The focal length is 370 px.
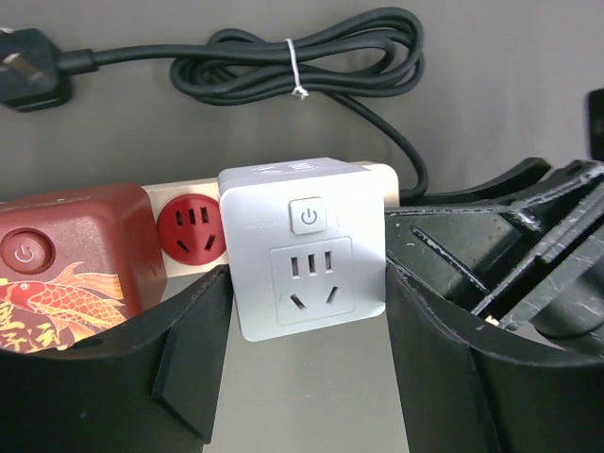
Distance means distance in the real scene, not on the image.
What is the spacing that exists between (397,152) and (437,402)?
0.756 feet

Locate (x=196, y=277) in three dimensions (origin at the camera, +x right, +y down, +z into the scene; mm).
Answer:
(-72, 33, 242)

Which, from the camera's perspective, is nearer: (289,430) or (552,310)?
(552,310)

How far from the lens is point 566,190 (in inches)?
6.73

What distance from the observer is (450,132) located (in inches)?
12.05

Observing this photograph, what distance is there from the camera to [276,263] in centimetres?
13.2

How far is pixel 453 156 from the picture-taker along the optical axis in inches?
12.13

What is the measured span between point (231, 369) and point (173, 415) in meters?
0.182

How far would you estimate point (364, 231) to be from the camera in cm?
13.8

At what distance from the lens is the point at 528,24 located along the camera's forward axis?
328mm

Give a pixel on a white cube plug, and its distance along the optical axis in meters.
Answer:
[304, 245], 0.132 meters

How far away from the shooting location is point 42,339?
0.434 feet

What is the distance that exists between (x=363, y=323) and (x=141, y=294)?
0.189 metres

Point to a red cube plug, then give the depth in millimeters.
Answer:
(71, 255), 133 millimeters

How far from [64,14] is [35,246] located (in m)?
0.159

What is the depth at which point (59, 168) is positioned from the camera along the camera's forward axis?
0.215 metres

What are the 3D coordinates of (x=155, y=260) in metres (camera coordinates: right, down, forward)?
(-0.069, 0.015, 0.166)

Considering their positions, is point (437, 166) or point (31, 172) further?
point (437, 166)

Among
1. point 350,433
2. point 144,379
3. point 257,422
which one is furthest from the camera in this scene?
point 350,433

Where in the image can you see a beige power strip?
[386,174]
